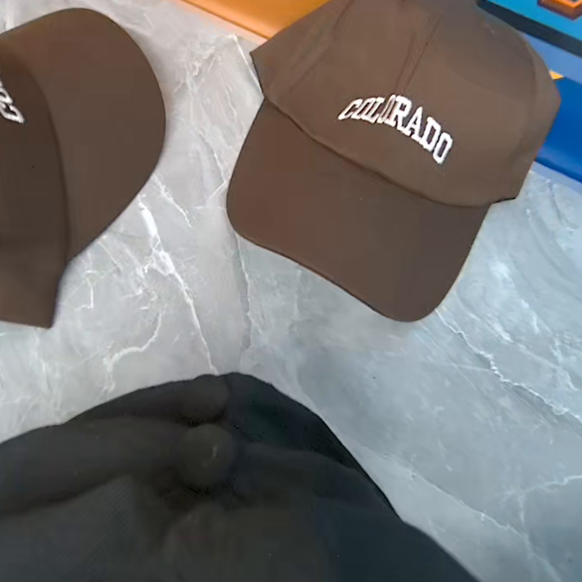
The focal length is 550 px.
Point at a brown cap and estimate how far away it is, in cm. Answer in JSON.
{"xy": [407, 113], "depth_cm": 31.9}
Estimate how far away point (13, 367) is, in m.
0.28
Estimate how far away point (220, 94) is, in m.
0.40
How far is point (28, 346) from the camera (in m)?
0.29
